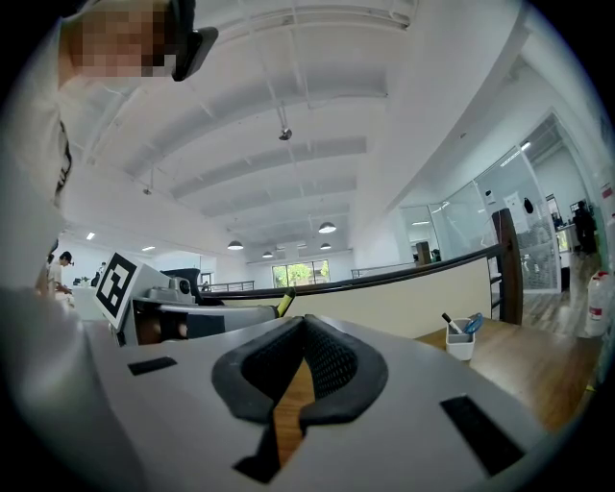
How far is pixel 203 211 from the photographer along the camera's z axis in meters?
4.322

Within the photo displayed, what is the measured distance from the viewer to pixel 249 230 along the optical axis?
5690mm

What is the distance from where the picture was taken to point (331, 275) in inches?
228.19

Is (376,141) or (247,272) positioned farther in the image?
(247,272)

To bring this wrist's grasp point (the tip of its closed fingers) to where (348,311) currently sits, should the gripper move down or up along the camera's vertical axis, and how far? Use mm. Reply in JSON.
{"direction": "down", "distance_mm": 235}

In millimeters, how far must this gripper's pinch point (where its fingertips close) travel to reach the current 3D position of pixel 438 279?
767

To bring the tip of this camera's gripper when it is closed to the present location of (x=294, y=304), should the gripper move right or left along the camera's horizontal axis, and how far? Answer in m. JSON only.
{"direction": "left", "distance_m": 0.045}

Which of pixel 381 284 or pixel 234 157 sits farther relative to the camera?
pixel 234 157

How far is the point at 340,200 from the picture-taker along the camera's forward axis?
4.753 metres

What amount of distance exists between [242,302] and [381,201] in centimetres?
315.1

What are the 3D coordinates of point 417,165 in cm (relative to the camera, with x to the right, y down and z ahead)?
(148.6, -103.3, 152.8)

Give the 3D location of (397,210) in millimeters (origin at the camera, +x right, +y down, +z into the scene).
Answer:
(2159, -759, 3085)

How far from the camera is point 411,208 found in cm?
321.1

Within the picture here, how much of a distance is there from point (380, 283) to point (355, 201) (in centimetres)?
466.7

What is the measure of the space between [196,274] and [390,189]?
117.40 inches

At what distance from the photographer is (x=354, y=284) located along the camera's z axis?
616 mm

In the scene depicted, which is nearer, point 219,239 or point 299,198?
point 299,198

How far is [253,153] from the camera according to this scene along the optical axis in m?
2.773

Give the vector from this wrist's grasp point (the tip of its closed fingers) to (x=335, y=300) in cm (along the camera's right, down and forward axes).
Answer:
(13.0, 18.9, 47.2)

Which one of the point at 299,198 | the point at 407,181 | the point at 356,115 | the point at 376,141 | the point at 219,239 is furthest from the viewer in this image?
the point at 219,239

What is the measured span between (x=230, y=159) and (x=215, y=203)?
181.7 centimetres

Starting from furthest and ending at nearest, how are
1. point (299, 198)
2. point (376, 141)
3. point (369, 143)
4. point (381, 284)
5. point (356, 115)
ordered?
point (299, 198), point (369, 143), point (376, 141), point (356, 115), point (381, 284)

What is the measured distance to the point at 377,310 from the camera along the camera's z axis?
1.775 ft

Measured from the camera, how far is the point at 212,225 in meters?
5.010

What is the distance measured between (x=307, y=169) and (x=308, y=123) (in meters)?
1.218

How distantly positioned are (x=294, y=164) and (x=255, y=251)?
425.4 centimetres

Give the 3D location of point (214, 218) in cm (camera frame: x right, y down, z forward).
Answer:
(-336.8, -88.5, 476.5)
